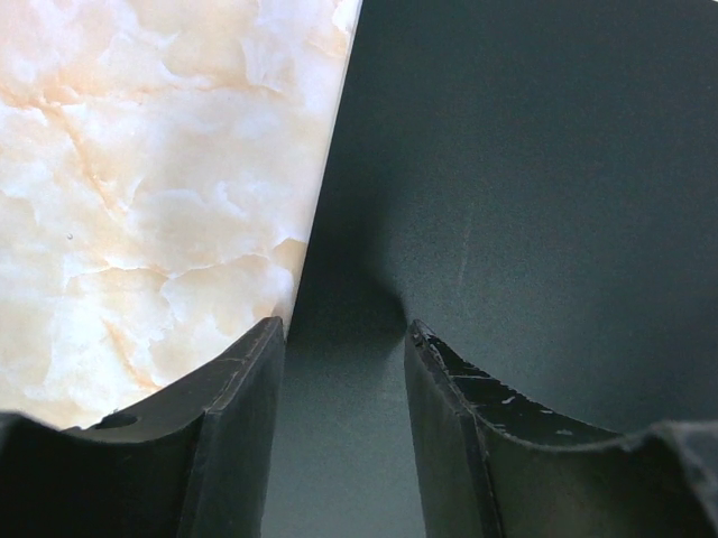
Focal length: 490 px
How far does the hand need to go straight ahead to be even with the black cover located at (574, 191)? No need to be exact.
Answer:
approx. 4 centimetres
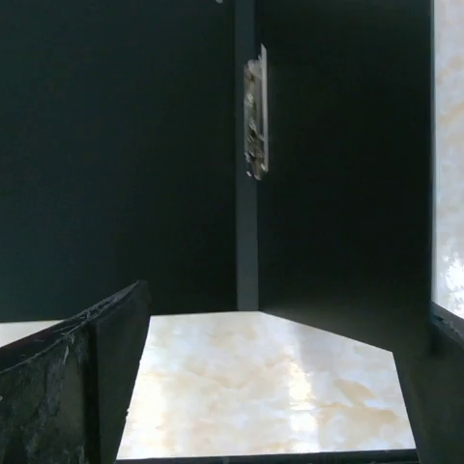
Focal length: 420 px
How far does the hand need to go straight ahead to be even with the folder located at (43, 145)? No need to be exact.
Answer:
approx. 15 centimetres
